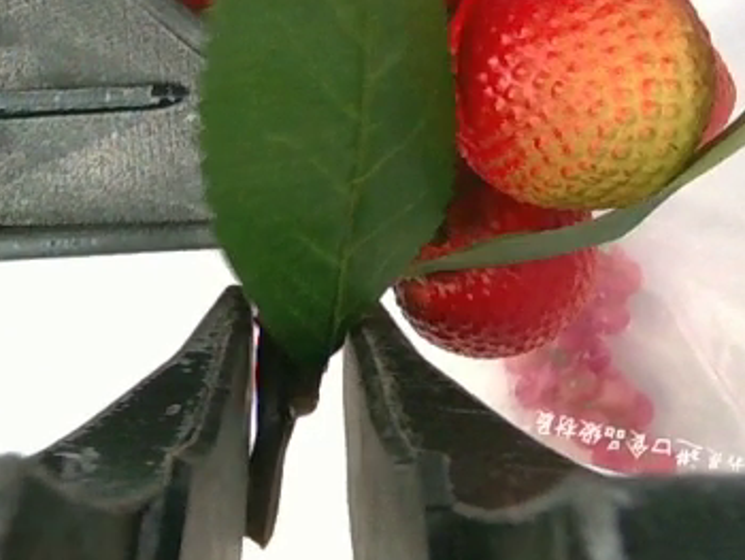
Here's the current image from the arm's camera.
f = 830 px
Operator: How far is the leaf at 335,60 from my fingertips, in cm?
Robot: 6.1 cm
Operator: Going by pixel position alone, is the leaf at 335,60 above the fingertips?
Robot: yes
